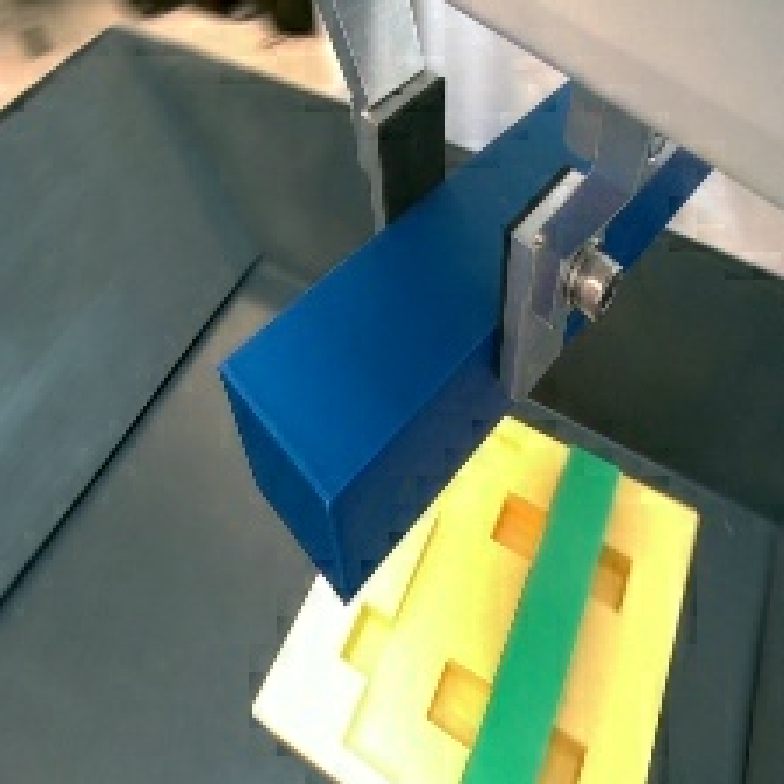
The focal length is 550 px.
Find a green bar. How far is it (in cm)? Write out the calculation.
Position in the image: (547, 638)
Opposite edges: (505, 645), (569, 663)
Size in pixels = √((569 - 505)² + (663 - 645)²) = 66 px
Physical size ≈ 3.9 cm
Distance from the camera = focal length × physical size / size in pixels = 550 × 3.9 / 66 = 32.5 cm
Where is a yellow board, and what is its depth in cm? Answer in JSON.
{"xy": [362, 659], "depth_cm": 36.9}
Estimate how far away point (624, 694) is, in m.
0.34
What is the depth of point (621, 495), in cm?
40.2
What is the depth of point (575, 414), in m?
0.49
